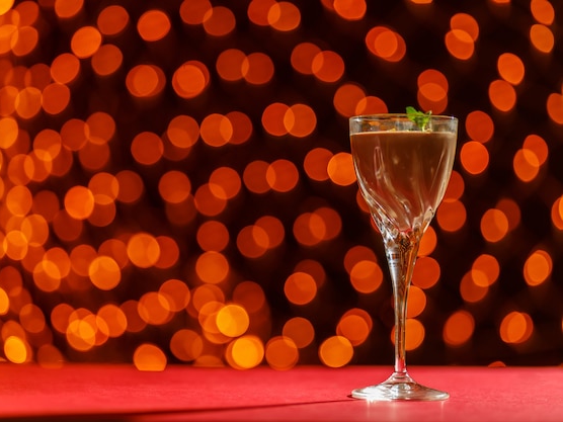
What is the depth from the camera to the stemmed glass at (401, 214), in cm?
107.8
